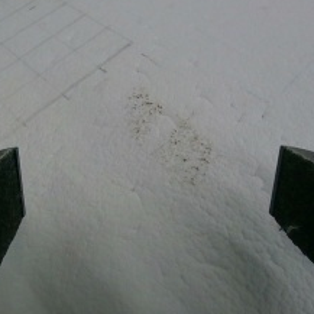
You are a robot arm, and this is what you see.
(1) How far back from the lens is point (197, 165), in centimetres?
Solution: 12.8 cm
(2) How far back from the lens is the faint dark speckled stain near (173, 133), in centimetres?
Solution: 13.6 cm
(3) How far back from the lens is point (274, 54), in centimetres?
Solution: 15.9 cm
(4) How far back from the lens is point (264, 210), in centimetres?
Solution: 11.9 cm
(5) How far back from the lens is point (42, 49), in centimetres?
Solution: 16.5 cm
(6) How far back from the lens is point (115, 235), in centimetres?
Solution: 11.3 cm
